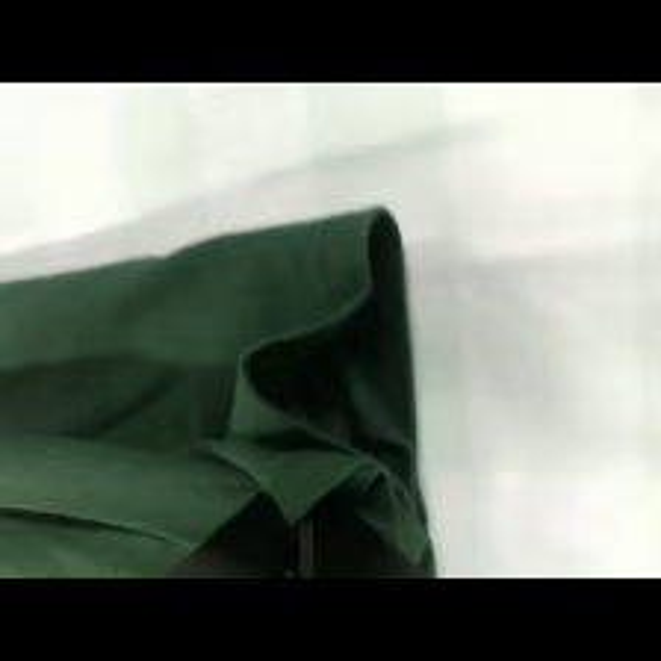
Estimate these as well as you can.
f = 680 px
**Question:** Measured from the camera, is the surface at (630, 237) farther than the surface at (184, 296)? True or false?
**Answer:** False

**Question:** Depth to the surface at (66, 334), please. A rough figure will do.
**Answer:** 23 cm

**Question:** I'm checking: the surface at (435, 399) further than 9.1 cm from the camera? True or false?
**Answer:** True

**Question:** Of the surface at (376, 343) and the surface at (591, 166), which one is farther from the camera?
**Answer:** The surface at (376, 343)

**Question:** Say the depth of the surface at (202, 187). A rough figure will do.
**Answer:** 21 cm

